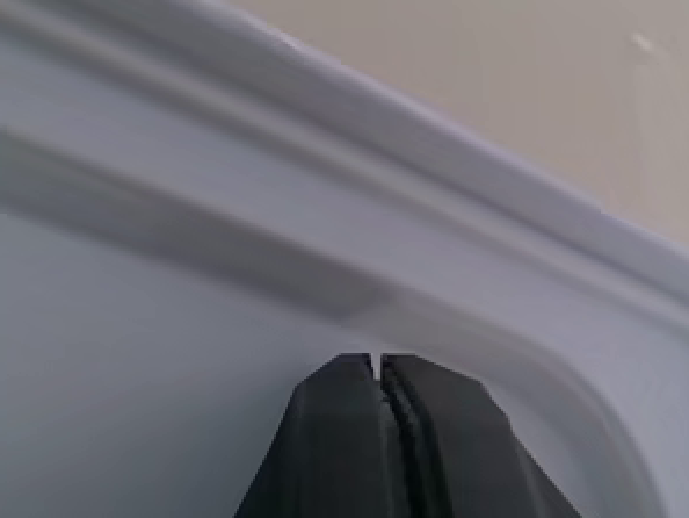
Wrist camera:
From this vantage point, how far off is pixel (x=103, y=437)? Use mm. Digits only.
86

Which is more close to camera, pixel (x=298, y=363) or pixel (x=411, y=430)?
pixel (x=411, y=430)

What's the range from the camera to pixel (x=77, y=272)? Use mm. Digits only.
90

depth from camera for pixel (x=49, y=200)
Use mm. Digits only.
89

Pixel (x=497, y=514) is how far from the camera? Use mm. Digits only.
66

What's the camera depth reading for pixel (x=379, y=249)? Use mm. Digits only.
108

